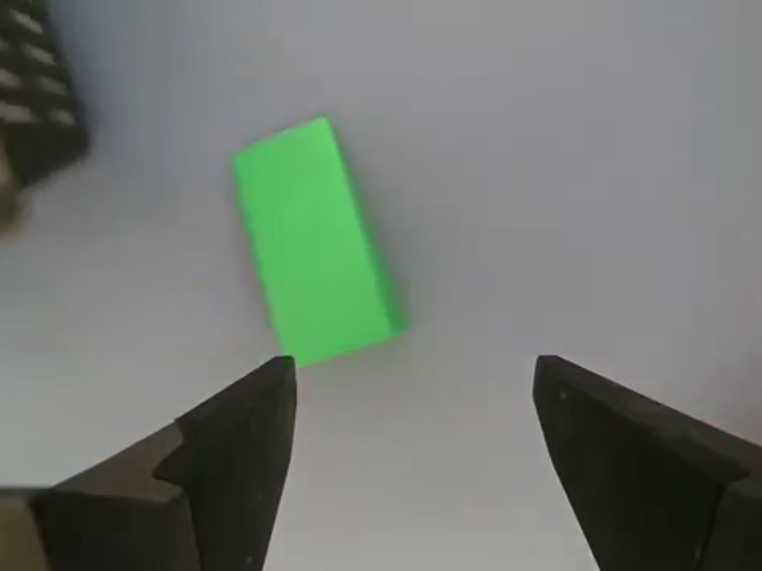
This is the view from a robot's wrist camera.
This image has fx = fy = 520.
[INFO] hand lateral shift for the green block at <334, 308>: left by 1.9 cm
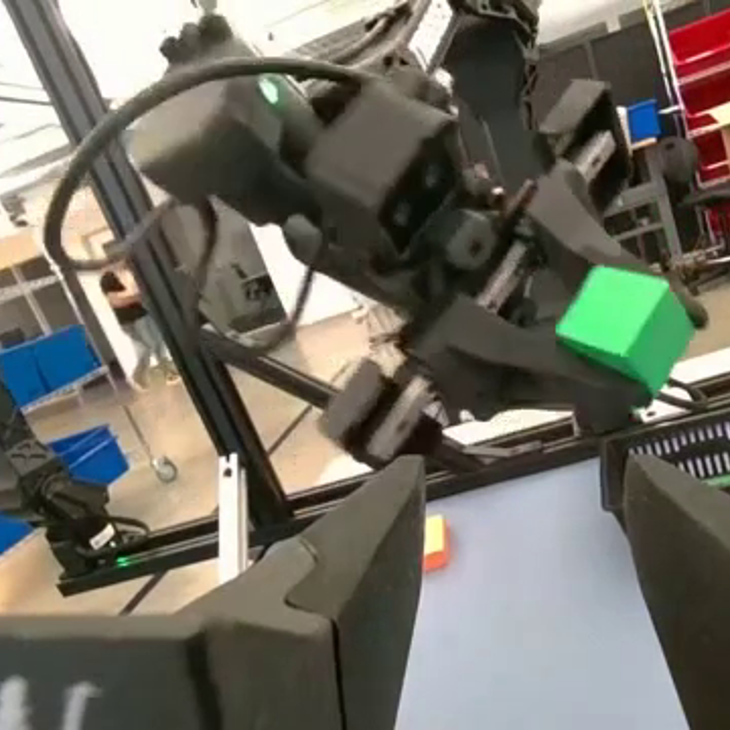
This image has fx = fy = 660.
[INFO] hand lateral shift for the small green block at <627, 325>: right by 4.2 cm
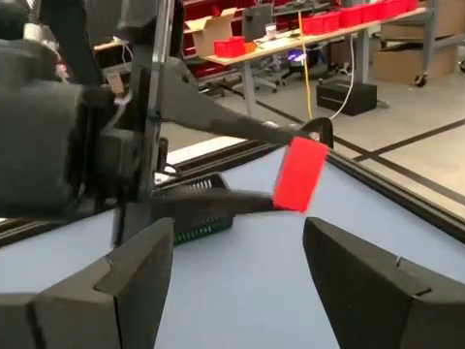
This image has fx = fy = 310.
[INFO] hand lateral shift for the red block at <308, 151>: right by 3.5 cm
